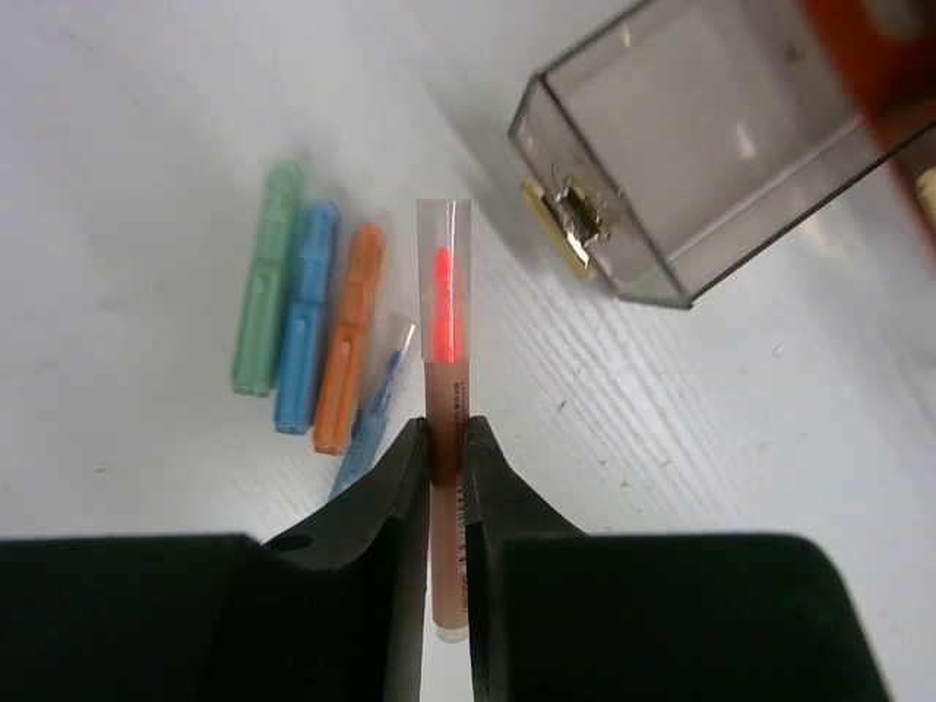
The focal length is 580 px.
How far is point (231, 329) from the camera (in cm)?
22.1
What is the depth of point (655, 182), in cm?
22.8
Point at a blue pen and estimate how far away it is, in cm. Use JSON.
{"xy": [303, 344], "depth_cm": 20.3}
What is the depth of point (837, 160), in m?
0.23
